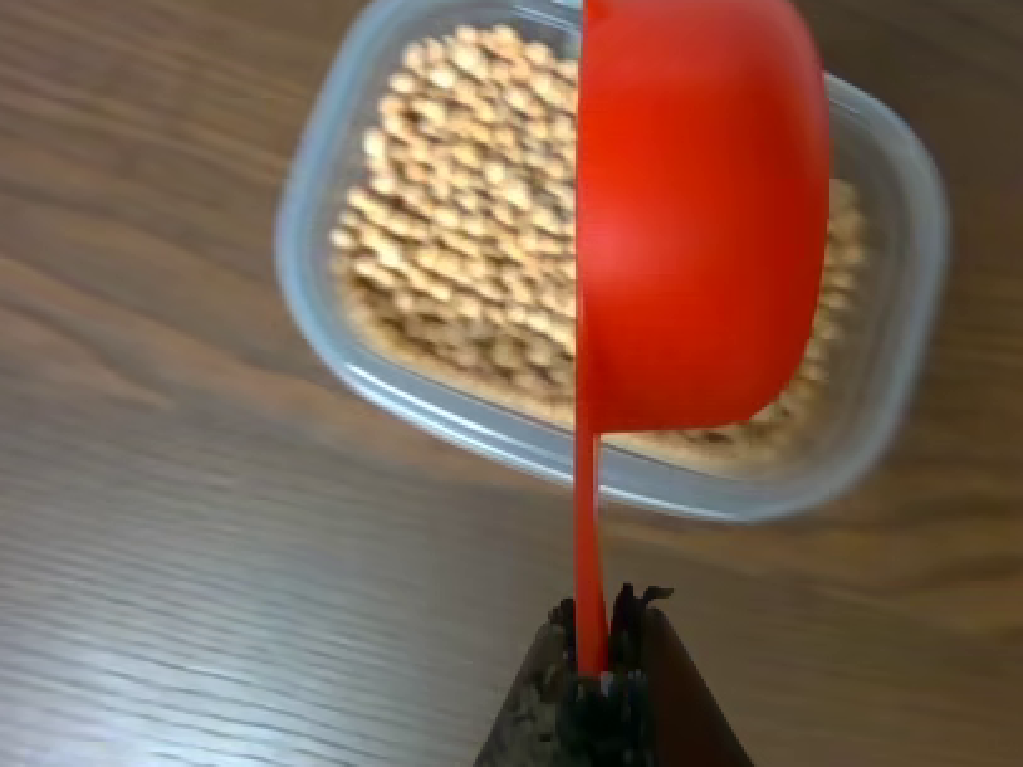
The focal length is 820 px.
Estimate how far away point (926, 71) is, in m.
0.293
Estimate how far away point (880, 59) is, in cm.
29.1
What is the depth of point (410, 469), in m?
0.264
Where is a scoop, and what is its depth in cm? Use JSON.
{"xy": [702, 101], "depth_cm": 8.9}
